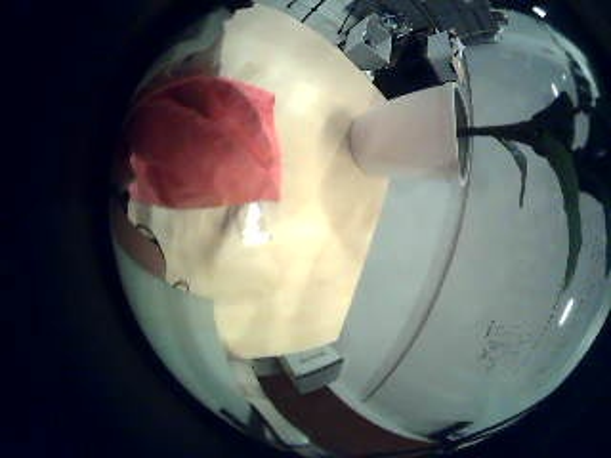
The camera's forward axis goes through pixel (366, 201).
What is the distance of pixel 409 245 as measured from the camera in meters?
0.76

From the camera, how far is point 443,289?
576 mm

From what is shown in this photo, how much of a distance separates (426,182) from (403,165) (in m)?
0.61

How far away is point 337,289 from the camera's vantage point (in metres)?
0.33

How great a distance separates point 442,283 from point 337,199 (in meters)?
0.67

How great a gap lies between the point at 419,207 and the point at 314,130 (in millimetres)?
686

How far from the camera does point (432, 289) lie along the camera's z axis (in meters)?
0.61

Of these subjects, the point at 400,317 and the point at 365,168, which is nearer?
the point at 365,168

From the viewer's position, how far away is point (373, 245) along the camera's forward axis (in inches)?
35.38

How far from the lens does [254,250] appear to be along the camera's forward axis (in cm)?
19.3

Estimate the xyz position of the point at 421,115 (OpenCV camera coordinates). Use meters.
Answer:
(0.078, -0.124, 0.178)

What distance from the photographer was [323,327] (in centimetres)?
31.4

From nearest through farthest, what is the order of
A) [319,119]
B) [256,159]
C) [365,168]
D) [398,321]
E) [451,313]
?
[256,159]
[319,119]
[365,168]
[451,313]
[398,321]

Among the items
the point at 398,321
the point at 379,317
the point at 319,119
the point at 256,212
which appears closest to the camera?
the point at 256,212

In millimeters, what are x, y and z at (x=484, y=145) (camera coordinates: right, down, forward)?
(645, -307, 615)

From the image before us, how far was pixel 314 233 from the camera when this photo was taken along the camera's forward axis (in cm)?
27.2

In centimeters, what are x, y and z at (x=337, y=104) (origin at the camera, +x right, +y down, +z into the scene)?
(-6.2, -20.4, 25.9)

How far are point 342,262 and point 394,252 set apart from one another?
53.2 cm

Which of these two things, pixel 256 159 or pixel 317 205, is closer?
pixel 256 159

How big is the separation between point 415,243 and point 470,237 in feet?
0.94

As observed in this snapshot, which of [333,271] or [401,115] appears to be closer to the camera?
[401,115]

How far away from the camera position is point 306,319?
27.4 cm

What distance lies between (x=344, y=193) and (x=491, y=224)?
669 mm
